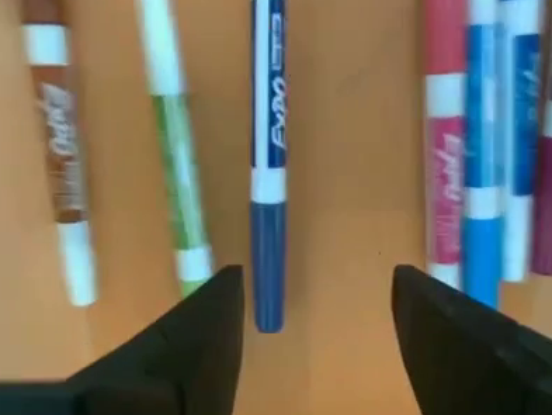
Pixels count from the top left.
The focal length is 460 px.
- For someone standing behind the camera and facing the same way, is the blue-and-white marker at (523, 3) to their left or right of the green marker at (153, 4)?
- right
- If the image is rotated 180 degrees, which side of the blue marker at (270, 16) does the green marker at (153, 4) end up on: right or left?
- right
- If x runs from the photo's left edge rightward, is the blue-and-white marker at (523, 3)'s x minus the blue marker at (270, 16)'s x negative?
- no
